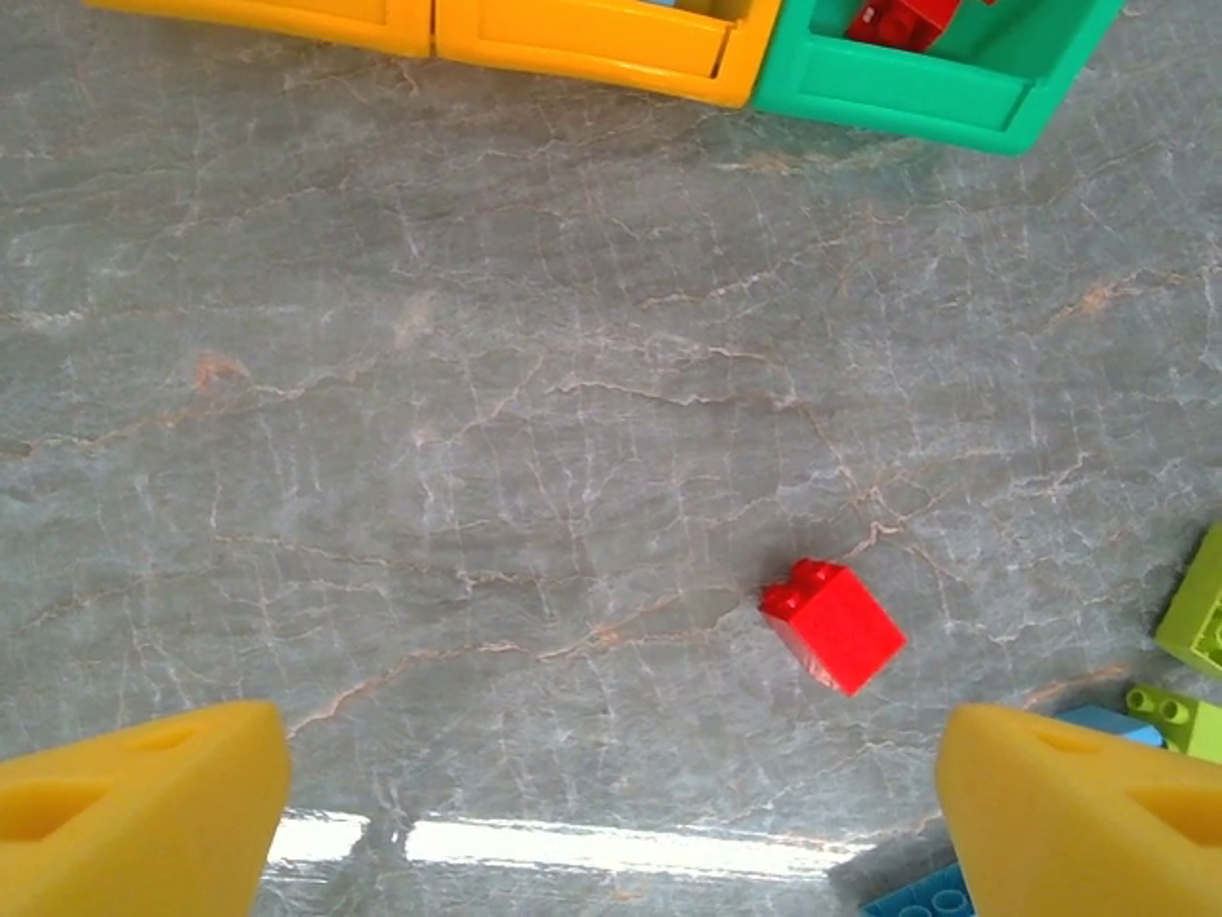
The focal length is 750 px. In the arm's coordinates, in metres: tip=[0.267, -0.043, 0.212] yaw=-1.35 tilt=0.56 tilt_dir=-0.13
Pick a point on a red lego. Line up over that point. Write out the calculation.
Red lego: at (825, 616)
Going straight down, the gripper lands at: (510, 585)
Gap right in the image ~ 0.115 m
Gap up in the image ~ -0.013 m
Image right, in the arm's axes = (cos(yaw), sin(yaw)) = (cos(-1.35), sin(-1.35)) = (0.219, -0.976)
Image up, in the arm's axes = (-sin(yaw), cos(yaw)) = (0.976, 0.219)
Move = gap right * image right + gap up * image up = 0.115 * (0.219, -0.976) + (-0.013) * (0.976, 0.219) = (0.012, -0.115) m
Target = tip + move = (0.267, -0.043) + (0.012, -0.115) = (0.279, -0.158) m
Length of the move = sqrt(0.012**2 + (-0.115)**2) = 0.116 m
Lined up to begin with (within 0.02 m)? 0.116 >= 0.02, so no
